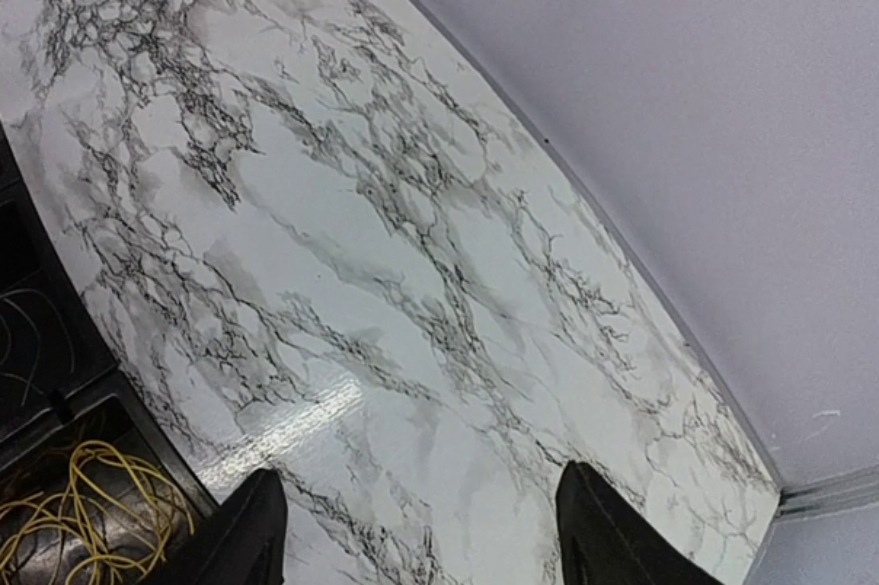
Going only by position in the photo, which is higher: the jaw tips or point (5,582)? the jaw tips
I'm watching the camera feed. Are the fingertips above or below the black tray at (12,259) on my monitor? below
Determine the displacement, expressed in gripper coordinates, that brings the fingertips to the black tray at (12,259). left: 25.3 centimetres, down: 2.8 centimetres, forward: 15.1 centimetres
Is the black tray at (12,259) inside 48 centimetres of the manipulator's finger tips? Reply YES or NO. YES
